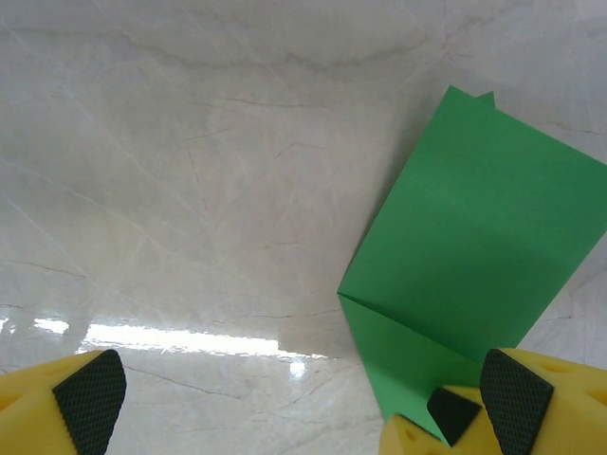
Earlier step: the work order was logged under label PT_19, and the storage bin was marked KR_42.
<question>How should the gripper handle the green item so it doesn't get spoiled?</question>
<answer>Pinch it lightly by an edge and lift slowly, so it doesn't crease or tear.</answer>
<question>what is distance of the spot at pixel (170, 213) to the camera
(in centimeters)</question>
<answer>14.1</answer>
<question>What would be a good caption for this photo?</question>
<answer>A gripper hovers over a folded green sheet lying on a shiny marble-look surface.</answer>
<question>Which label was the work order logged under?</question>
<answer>PT_19</answer>
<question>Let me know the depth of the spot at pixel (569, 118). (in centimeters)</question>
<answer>19.2</answer>
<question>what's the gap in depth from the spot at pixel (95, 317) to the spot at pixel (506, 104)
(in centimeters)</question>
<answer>3.5</answer>
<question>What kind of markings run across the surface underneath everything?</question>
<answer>It has thin brownish and pale veins, like polished marble.</answer>
